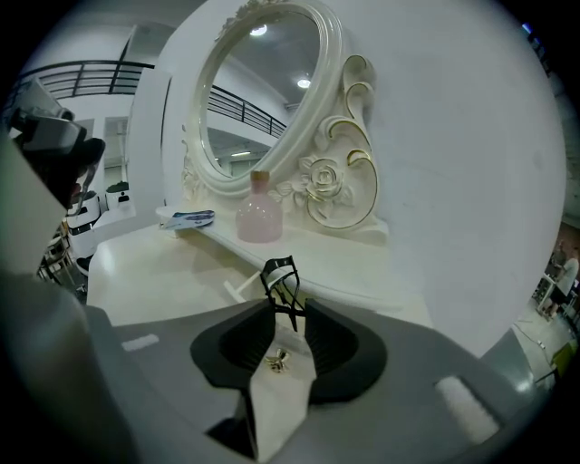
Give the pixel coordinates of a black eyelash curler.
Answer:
(281,283)

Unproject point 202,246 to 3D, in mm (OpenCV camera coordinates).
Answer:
(-252, 43, 354)

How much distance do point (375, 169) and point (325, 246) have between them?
5.49 inches

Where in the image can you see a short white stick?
[240,288]

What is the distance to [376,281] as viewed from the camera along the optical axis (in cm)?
13.5

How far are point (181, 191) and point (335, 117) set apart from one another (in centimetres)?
60.4

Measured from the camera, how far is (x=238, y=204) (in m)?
0.327

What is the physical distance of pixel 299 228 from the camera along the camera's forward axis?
26.7 centimetres

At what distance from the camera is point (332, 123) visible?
6.92 inches

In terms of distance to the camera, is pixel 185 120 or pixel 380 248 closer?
pixel 380 248

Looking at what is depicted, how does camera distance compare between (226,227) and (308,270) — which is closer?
(308,270)

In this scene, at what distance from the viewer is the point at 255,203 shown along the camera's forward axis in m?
0.197

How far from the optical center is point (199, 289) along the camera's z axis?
212mm

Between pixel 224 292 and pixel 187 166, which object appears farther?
pixel 187 166

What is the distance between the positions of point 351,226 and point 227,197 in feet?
0.998

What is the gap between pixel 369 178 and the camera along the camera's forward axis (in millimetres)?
182

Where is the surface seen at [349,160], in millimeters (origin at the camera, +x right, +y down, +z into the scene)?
(92, -110, 189)

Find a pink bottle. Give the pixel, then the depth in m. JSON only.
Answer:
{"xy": [258, 213], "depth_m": 0.196}

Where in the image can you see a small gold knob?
[278, 361]

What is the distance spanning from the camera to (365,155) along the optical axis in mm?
173

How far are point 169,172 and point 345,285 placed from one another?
105.3 cm
